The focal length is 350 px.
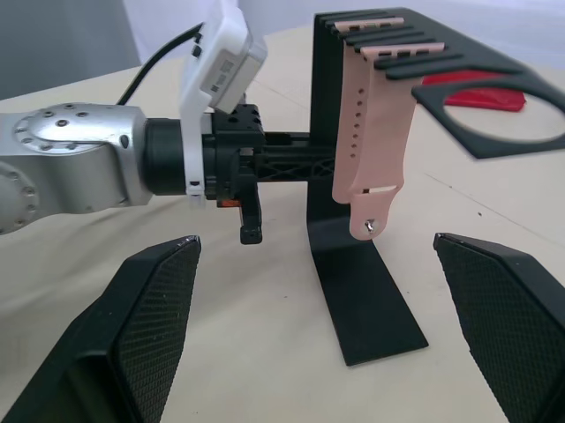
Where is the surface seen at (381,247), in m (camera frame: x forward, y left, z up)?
(0.280, -0.080, -0.030)

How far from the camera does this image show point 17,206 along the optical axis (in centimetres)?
18.4

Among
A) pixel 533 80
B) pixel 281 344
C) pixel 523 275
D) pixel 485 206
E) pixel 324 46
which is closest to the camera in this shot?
pixel 523 275

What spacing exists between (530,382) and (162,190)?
198 mm

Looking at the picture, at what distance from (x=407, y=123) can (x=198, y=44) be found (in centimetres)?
11.5

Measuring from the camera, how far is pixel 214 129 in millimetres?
200

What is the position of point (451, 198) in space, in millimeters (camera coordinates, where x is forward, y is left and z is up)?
(323, -158, 11)

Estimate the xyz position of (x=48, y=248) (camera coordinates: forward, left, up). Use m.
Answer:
(0.289, 0.195, -0.033)

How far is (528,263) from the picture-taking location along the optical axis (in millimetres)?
72

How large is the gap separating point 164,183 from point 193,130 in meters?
0.042

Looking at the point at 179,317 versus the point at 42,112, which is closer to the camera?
the point at 179,317

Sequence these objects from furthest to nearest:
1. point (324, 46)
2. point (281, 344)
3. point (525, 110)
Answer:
point (525, 110) > point (281, 344) > point (324, 46)

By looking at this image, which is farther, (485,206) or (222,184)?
(485,206)

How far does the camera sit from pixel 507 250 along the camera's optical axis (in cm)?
7.8

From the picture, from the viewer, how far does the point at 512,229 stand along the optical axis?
11.41 inches

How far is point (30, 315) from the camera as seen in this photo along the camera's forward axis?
24.4 centimetres

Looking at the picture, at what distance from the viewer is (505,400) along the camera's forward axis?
72 mm

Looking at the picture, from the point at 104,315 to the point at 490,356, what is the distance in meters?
0.080

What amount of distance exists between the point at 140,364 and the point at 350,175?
0.517ft

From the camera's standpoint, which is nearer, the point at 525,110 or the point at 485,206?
the point at 485,206

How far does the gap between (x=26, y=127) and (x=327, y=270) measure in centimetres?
20.6

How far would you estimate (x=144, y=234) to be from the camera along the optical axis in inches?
11.67

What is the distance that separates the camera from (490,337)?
0.076 meters
